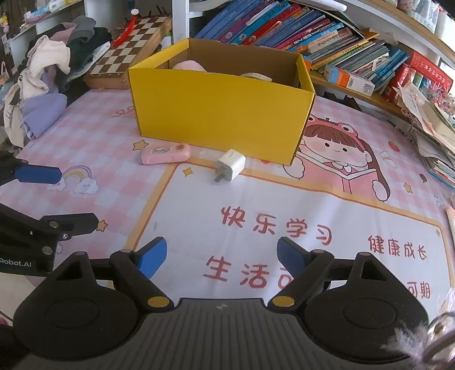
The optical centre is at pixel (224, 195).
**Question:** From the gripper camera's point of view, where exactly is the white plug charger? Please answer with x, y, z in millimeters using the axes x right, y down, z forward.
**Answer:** (13, -24, 254)

